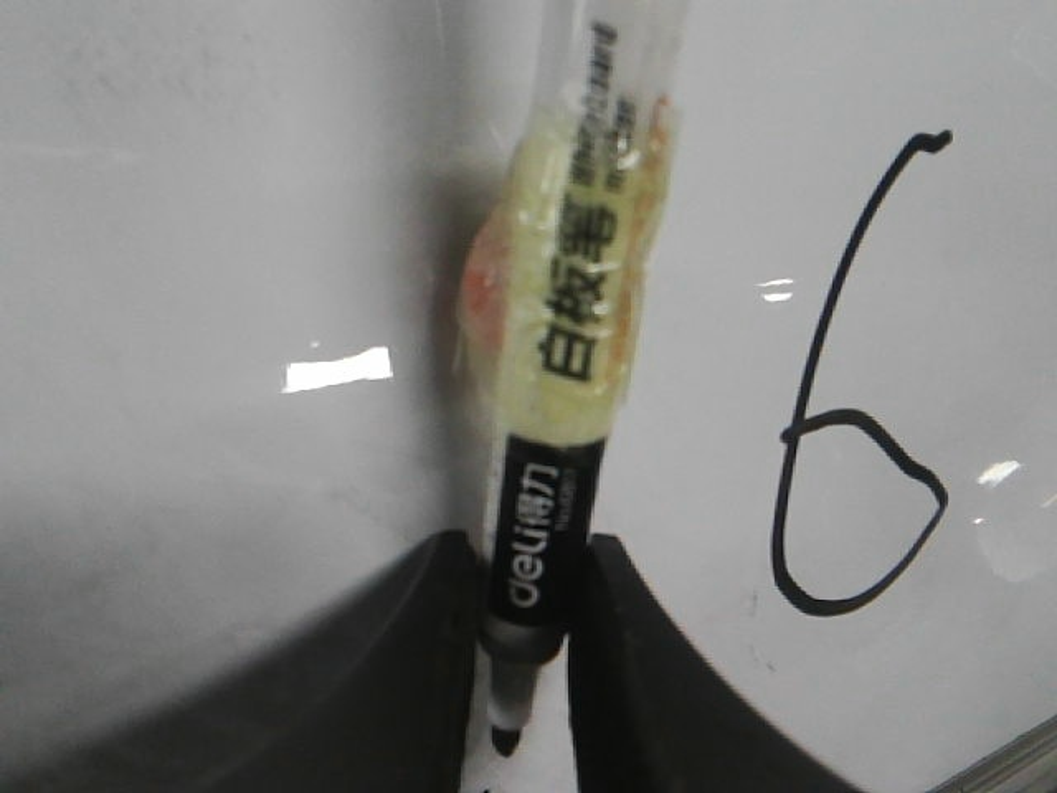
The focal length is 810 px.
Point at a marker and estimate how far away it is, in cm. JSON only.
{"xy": [552, 280], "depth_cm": 9.5}
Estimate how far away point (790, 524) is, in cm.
15.1
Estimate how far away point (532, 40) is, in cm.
10.7
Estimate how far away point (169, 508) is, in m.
0.102
